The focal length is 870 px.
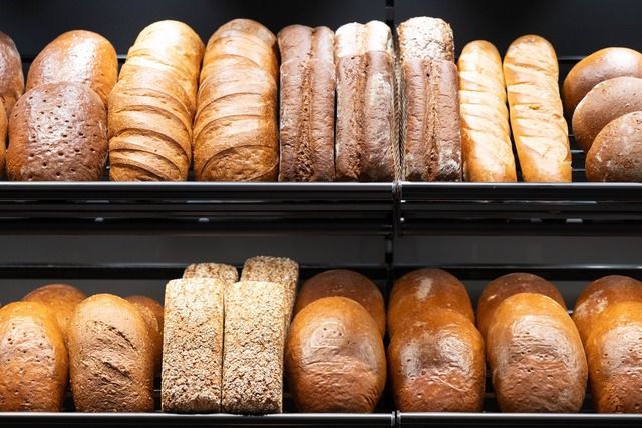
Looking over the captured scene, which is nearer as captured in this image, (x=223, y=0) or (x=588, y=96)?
(x=588, y=96)

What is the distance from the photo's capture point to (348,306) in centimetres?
217

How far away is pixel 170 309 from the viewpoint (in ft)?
6.66

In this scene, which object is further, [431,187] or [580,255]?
[580,255]

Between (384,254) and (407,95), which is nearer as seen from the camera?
(407,95)

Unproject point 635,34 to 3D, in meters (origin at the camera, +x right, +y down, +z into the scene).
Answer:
(0.97, -0.56, 2.68)

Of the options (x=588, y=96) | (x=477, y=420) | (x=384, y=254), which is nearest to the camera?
(x=477, y=420)

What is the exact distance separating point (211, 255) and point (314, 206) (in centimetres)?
70

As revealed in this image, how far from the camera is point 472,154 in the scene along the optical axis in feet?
7.20

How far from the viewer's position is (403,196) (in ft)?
6.67

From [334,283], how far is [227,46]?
0.72m

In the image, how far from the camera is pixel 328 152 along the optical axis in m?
2.13

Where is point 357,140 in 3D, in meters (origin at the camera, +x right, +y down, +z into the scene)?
(0.09, -0.18, 2.12)

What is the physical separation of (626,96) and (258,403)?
1206 mm

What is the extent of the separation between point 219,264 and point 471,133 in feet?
2.46

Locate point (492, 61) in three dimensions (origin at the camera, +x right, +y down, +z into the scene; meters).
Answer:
(0.48, -0.43, 2.42)

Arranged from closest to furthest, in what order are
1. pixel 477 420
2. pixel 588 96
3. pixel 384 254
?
pixel 477 420
pixel 588 96
pixel 384 254

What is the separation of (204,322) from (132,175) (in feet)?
1.41

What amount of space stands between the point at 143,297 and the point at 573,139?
52.4 inches

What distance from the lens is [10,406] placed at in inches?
78.3

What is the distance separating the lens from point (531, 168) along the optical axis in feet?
7.22

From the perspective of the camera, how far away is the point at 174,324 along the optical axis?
2.01 metres

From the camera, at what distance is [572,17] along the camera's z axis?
2680 mm
